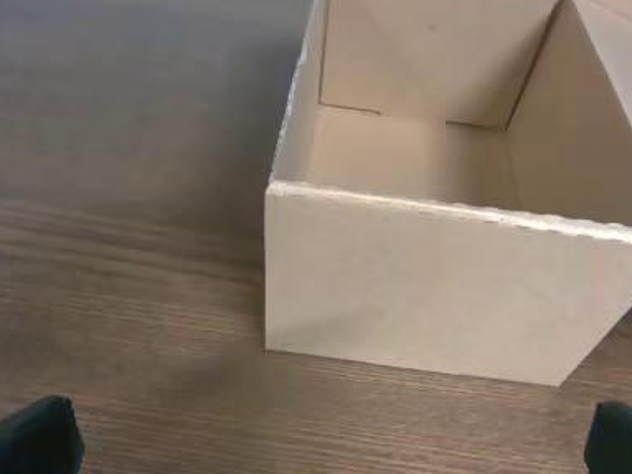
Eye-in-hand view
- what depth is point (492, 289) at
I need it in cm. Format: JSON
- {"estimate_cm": 19.2}
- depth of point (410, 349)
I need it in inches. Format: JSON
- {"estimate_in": 9.0}
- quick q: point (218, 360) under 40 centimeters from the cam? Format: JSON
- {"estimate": true}
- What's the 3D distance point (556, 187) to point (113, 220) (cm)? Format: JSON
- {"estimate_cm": 23.1}
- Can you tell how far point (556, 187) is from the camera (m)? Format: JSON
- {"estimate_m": 0.266}
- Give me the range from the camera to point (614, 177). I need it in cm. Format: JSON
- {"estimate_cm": 21.4}
